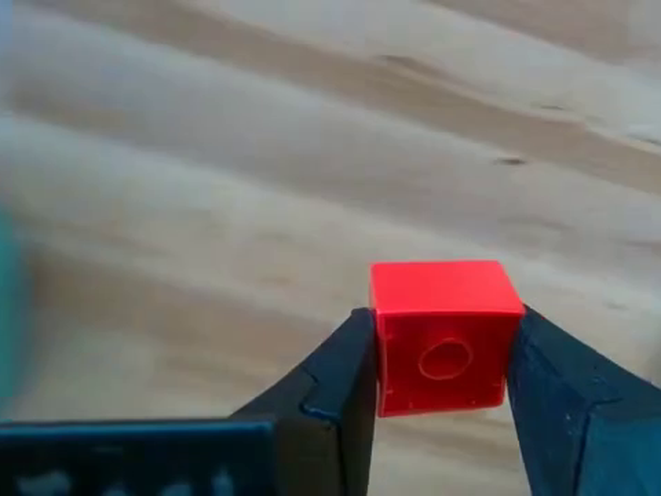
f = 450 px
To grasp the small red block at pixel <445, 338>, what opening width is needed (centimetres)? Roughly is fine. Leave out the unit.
3
